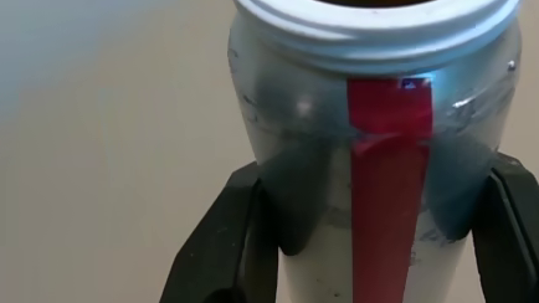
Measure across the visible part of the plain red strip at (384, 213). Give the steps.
True size ≈ 1.1 cm
Edges: (351, 215), (417, 213)
Size in pixels = √((417 − 351)² + (215 − 213)²) = 66 px
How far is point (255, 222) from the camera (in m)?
0.09
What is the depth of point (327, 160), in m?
0.07
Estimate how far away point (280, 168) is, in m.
0.08
